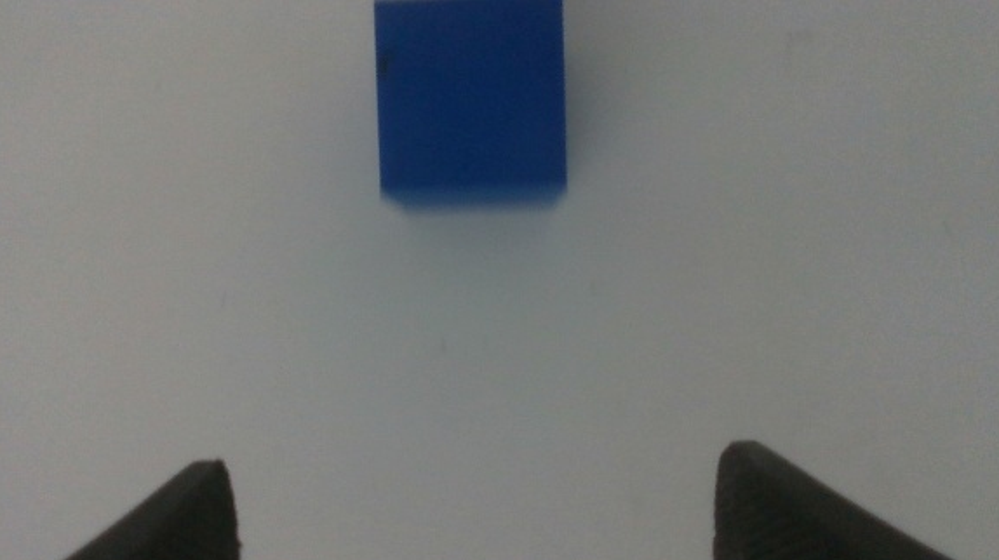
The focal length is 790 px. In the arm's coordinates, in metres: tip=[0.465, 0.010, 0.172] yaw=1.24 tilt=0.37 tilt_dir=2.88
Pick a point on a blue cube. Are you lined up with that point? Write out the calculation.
Blue cube: at (472, 100)
Where the gripper would land: (484, 406)
Error right in the picture ≈ -0.001 m
Error up in the picture ≈ 0.089 m
Picture right, in the arm's axes = (cos(yaw), sin(yaw)) = (cos(1.24), sin(1.24)) = (0.325, 0.946)
Picture up, in the arm's axes = (-sin(yaw), cos(yaw)) = (-0.946, 0.325)
Move = error right · picture right + error up · picture up = -0.001 · (0.325, 0.946) + 0.089 · (-0.946, 0.325) = (-0.085, 0.028) m
Target = tip + move = (0.465, 0.010) + (-0.085, 0.028) = (0.380, 0.038) m
Distance to move = √((-0.085)² + 0.028²) = 0.089 m
Lined up (within 0.02 m)? 0.089 ≥ 0.02, so no
